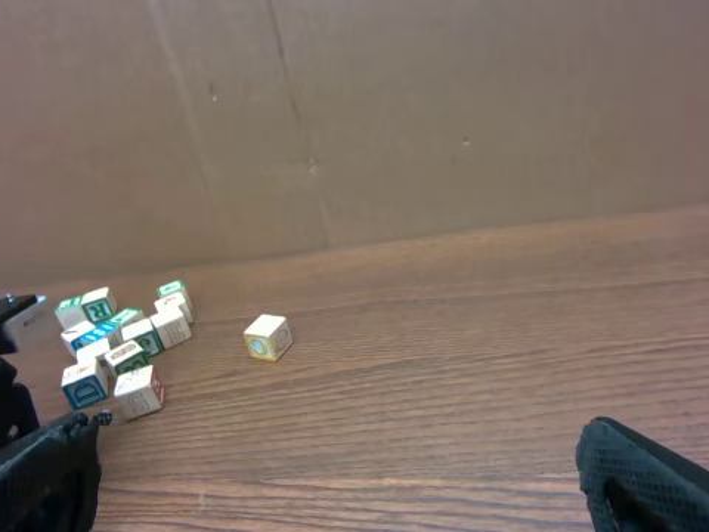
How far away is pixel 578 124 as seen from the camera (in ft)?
1.771

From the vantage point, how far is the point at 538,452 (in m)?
0.298

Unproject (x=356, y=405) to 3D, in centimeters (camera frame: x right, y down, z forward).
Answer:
(0.2, 10.7, 36.9)

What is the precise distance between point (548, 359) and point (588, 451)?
11.79 inches

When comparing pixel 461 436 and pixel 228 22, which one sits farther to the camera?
pixel 228 22

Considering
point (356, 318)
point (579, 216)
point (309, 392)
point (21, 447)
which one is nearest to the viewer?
point (21, 447)

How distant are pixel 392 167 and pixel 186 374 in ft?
1.099

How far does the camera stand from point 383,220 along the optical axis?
627 millimetres

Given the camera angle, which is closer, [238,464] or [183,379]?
[238,464]

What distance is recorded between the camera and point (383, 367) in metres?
0.405

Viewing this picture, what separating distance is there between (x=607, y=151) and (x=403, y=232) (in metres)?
0.256

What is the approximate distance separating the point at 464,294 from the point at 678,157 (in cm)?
30.5

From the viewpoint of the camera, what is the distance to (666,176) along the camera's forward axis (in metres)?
0.552

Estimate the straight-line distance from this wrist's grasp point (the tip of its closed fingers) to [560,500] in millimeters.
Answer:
229

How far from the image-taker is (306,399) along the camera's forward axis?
386 millimetres

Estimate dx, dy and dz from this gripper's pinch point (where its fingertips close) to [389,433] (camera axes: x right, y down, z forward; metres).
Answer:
(0.026, 0.084, 0.243)

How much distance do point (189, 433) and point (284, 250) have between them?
0.334 meters

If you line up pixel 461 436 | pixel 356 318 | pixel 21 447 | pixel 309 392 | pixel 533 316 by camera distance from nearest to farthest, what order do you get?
pixel 21 447, pixel 461 436, pixel 309 392, pixel 533 316, pixel 356 318

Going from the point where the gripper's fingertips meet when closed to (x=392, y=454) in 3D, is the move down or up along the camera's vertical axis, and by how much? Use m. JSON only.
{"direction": "down", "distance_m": 0.091}

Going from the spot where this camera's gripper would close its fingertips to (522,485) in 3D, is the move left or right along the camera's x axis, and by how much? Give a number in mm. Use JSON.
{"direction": "right", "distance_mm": 99}

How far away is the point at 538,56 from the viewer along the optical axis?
20.20 inches

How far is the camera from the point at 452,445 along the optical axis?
316mm

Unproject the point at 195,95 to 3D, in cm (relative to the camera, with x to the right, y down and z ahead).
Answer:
(-19.6, -21.0, 58.6)

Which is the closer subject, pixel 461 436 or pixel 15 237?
pixel 461 436

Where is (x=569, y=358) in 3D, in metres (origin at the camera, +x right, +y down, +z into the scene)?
(0.165, 0.071, 0.367)

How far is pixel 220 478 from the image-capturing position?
0.331 m

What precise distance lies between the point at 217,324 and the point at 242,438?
0.621 feet
